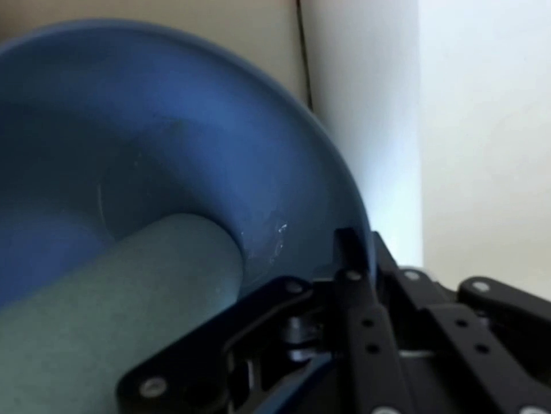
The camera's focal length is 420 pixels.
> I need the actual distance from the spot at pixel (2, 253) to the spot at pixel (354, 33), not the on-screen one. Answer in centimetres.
about 17 cm
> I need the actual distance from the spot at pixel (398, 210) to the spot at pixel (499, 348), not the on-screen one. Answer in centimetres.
about 10 cm
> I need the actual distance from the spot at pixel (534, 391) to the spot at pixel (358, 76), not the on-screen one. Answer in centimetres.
about 13 cm
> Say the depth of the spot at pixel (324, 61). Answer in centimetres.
about 17 cm
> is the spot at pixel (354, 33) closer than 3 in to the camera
no
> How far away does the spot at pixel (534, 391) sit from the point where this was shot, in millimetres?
about 73 mm
